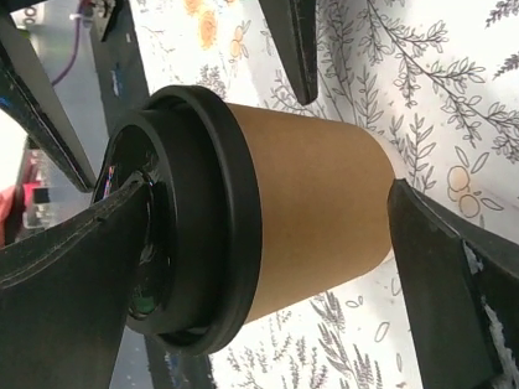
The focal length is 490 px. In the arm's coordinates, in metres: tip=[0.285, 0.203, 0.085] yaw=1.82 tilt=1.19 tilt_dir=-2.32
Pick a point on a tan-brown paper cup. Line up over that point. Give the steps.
Tan-brown paper cup: pixel (310, 202)
Where the gripper would land: (268, 195)
Gap right in the picture ≈ 0.002 m
Gap up in the picture ≈ -0.003 m
Picture right, in the arm's axes = (cos(yaw), sin(yaw)) = (cos(1.82), sin(1.82)) = (-0.247, 0.969)
Picture up, in the arm's axes = (-sin(yaw), cos(yaw)) = (-0.969, -0.247)
Move = gap right × picture right + gap up × picture up = 0.002 × (-0.247, 0.969) + (-0.003) × (-0.969, -0.247) = (0.002, 0.003) m
Goal = tip + move = (0.285, 0.203) + (0.002, 0.003) = (0.287, 0.206) m
Length of the move = √(0.002² + 0.003²) = 0.004 m
Lined up already (within 0.02 m)? 0.004 < 0.02, so yes
